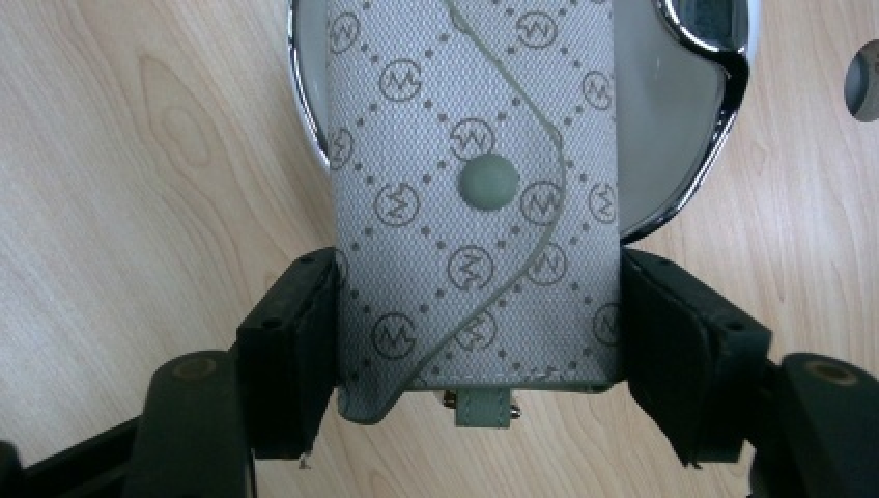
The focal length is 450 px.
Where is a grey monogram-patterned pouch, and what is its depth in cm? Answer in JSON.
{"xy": [473, 127], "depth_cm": 7.7}
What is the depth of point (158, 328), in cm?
18.9
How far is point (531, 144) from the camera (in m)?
0.078
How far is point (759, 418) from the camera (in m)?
0.065
